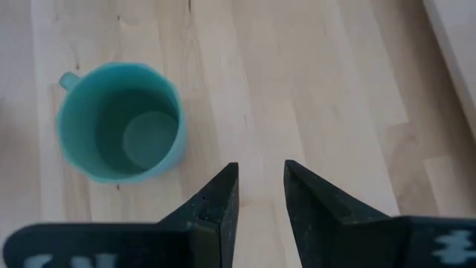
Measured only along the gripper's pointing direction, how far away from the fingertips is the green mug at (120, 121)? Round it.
14 cm.
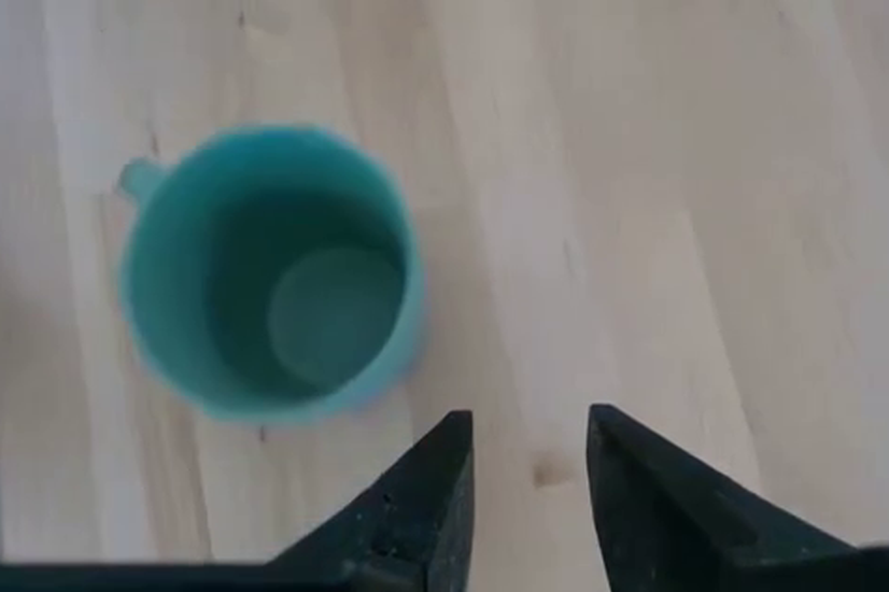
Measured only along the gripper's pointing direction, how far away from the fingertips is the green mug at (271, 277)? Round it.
15 cm.
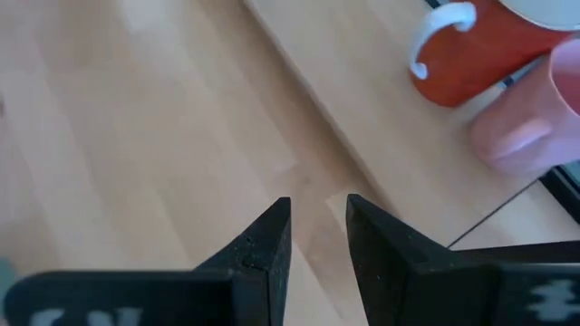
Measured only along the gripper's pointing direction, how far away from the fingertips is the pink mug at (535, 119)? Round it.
12 cm.
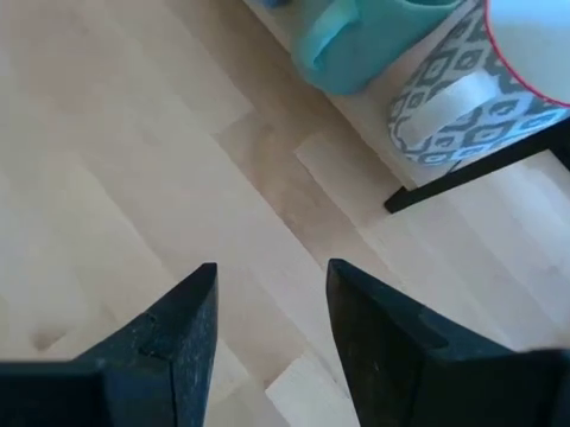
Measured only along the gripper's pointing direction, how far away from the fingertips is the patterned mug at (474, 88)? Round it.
12 cm.
